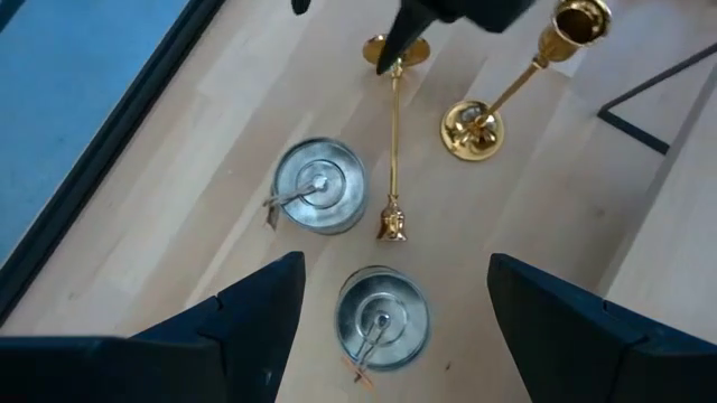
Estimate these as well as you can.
Give me the fingertip distance to the squat silver holder at <382, 317>.
=> approximately 18.3 centimetres
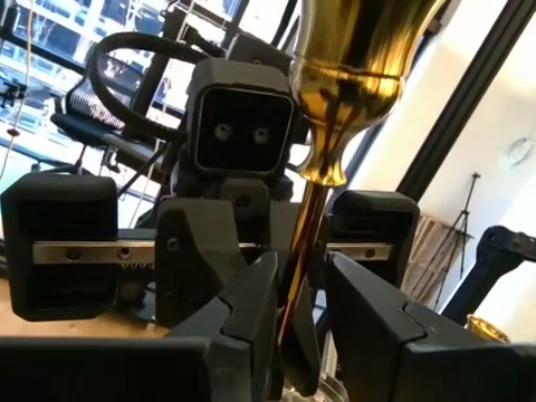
Give me the fingertip distance to the gold brass holder at <347, 67>.
=> approximately 6.0 centimetres
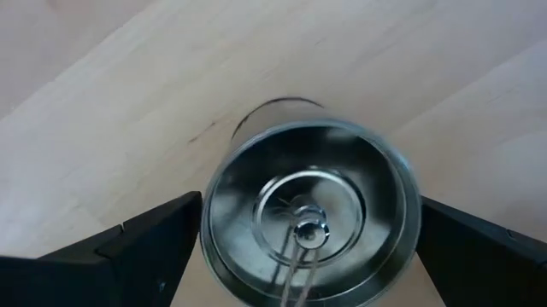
Give me the fingertip distance to the squat silver candle stick holder at <256, 178>.
=> approximately 2.9 centimetres
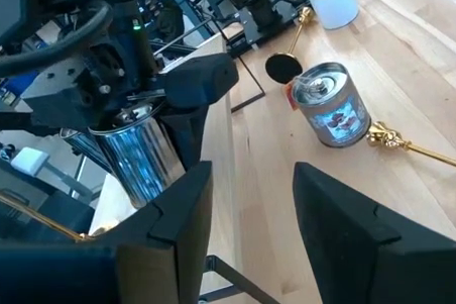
Give me the fingertip distance to the upright silver-grey holder at <134, 159>.
=> approximately 18.0 centimetres
